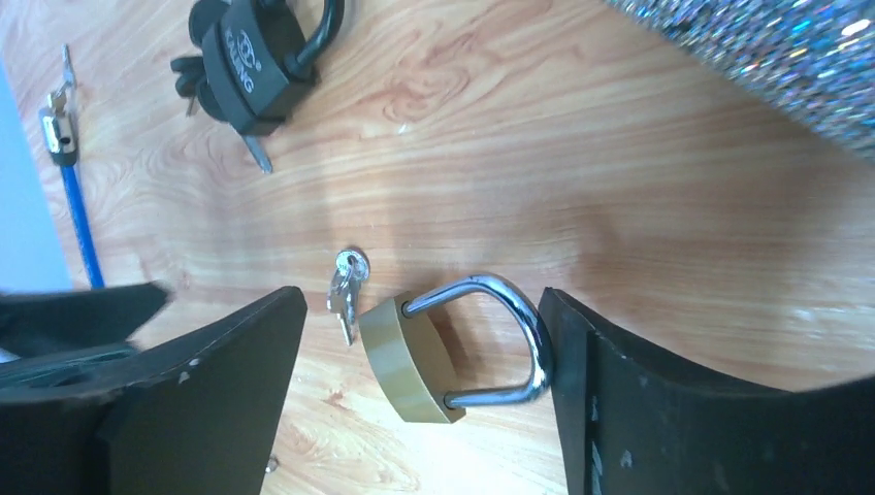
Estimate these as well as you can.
Query: For alignment with the brass padlock seen at (409, 356), what lateral step should the arm take, in mm?
Result: About 4 mm left.
Query: For alignment with the small silver key seen at (354, 267), what lateral step should the arm take, in mm?
Result: About 35 mm left.
Query: gripper pushed 43 mm where it points... still short of the small silver key seen at (354, 267)?
Result: Yes.
